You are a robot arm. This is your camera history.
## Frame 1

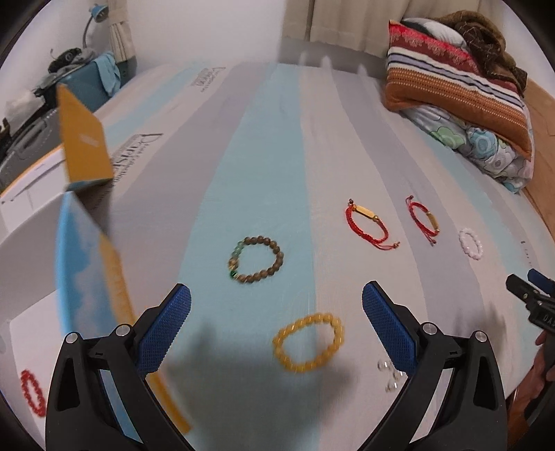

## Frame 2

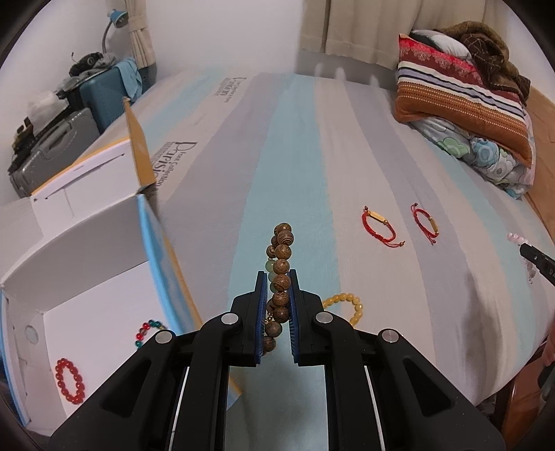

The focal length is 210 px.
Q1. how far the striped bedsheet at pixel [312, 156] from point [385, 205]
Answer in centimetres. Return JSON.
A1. {"estimate_cm": 20.0}

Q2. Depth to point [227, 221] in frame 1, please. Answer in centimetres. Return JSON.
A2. {"estimate_cm": 26.8}

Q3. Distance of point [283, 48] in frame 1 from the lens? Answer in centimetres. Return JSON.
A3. {"estimate_cm": 77.6}

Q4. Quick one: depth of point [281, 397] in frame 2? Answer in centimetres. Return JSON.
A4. {"estimate_cm": 18.9}

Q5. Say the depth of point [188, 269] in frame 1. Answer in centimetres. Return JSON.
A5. {"estimate_cm": 22.4}

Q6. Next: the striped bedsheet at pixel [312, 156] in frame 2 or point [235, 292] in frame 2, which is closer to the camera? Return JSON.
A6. {"estimate": "point [235, 292] in frame 2"}

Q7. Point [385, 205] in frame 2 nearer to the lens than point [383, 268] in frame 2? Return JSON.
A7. {"estimate": false}

